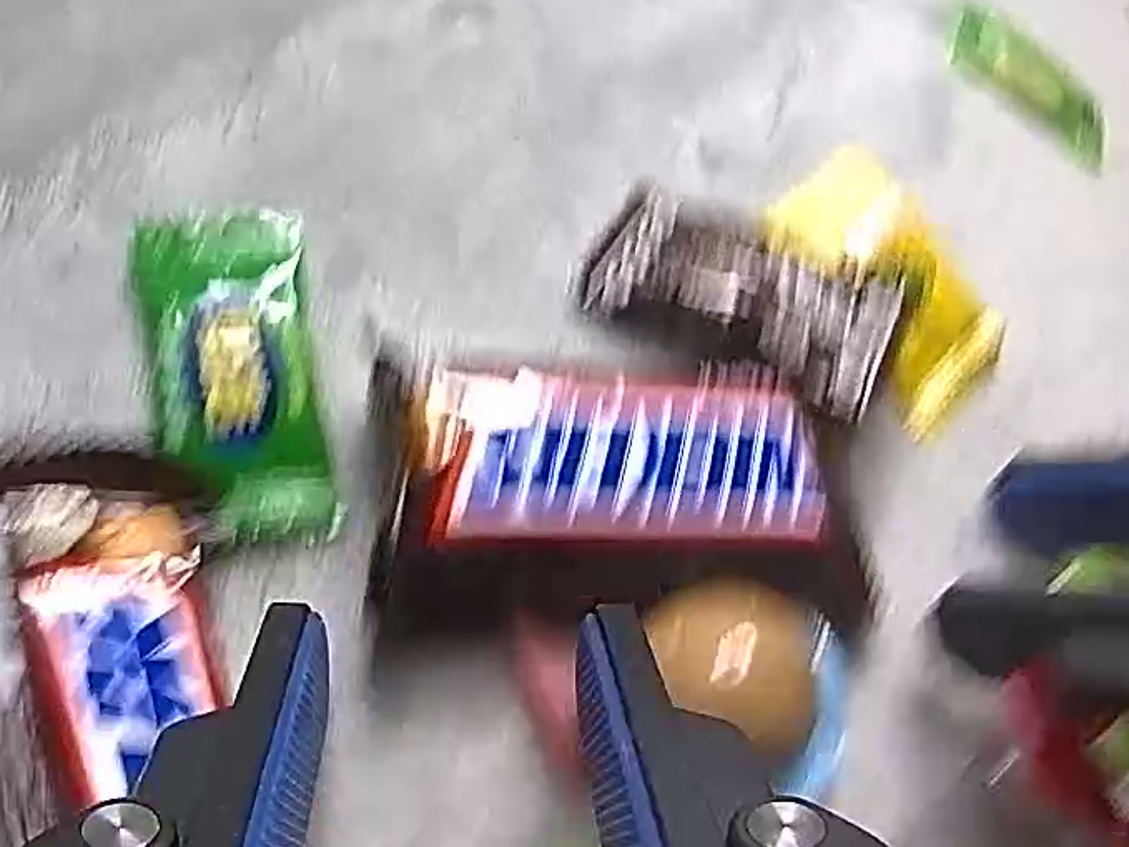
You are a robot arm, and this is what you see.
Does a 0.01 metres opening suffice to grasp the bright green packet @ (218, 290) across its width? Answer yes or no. No
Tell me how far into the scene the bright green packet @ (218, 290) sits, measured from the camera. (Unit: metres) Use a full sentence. The distance between the camera and the bright green packet @ (218, 290) comes out to 0.145 metres.
